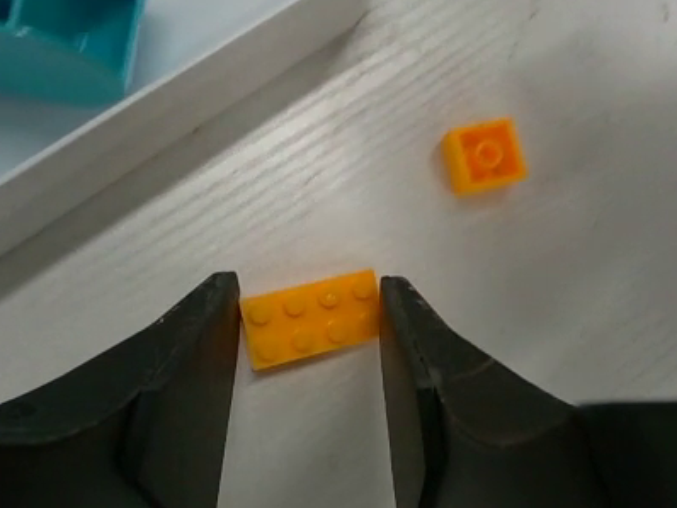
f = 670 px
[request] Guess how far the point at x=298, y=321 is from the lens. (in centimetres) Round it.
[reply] I'd say 15 cm.
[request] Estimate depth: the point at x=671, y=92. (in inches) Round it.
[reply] 7 in from the camera.
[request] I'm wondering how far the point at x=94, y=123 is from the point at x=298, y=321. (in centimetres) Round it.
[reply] 6 cm
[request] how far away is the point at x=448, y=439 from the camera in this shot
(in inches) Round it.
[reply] 3 in, roughly.
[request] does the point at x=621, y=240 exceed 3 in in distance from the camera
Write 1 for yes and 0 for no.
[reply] 1
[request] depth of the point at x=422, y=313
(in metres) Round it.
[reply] Roughly 0.12 m.
